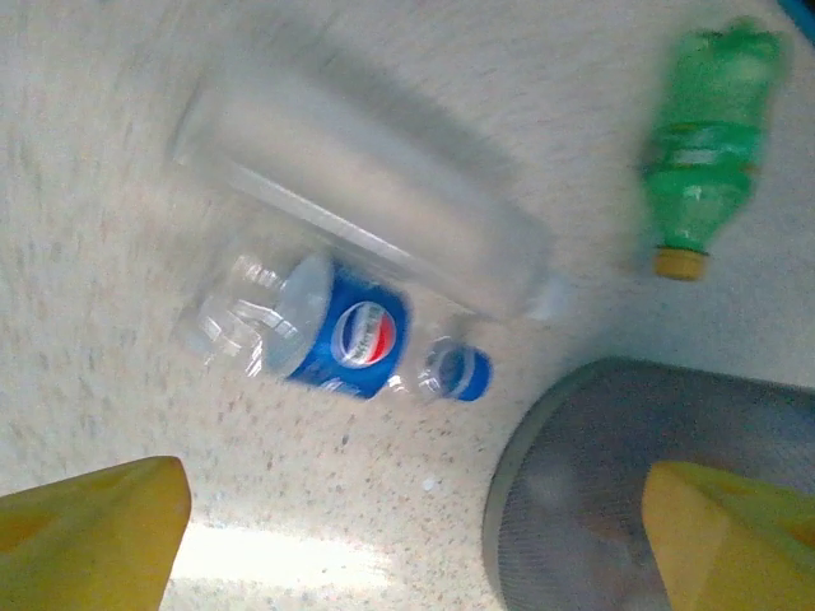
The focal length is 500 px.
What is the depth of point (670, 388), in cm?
27.3
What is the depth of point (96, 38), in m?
0.20
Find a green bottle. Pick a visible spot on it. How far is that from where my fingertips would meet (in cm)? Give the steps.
Where the fingertips would meet: at (414, 486), depth ≈ 9.3 cm
Green bottle: at (707, 140), depth ≈ 29.7 cm
Forward = object depth - fingertip depth = 29.7 - 9.3 = 20.4 cm
Right of the fingertips ≈ 18.0 cm
Down from the fingertips ≈ -13.4 cm
Total distance = √(forward² + right² + down²) = √(20.4² + 18.0² + (-13.4)²) = 30.3 cm
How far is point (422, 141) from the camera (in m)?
0.27
